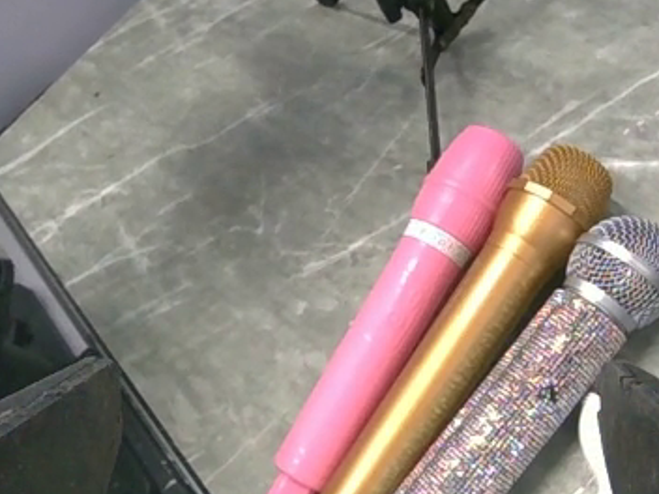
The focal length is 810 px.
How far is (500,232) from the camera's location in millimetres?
389

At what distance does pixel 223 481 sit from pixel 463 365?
0.491 ft

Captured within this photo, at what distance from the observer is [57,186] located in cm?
59.9

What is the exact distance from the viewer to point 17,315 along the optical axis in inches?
21.33

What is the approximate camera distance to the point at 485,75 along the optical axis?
48.4 cm

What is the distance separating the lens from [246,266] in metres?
0.493

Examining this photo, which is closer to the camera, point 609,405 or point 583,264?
point 609,405

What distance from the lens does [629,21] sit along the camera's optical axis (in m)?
0.458

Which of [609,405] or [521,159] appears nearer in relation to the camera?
[609,405]

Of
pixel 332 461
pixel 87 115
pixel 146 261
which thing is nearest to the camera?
pixel 332 461

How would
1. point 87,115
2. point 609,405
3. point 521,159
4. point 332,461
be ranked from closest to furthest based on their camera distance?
point 609,405 < point 332,461 < point 521,159 < point 87,115

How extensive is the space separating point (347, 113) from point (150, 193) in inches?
5.73

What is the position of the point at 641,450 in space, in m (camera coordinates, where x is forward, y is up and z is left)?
(0.119, -0.031, -0.047)

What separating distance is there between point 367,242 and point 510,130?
4.06 inches

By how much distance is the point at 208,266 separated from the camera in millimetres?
506

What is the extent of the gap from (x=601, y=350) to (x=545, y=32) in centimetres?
21.7

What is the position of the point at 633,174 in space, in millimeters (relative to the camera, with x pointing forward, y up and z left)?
(414, 37, -159)

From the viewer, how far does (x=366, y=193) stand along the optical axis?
0.481 m

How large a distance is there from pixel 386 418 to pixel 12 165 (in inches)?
15.48

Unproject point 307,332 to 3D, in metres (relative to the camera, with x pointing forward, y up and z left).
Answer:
(0.454, -0.048, 0.011)

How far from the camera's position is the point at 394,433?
0.374 m

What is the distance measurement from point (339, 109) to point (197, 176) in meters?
0.105

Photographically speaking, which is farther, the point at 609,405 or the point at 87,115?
the point at 87,115
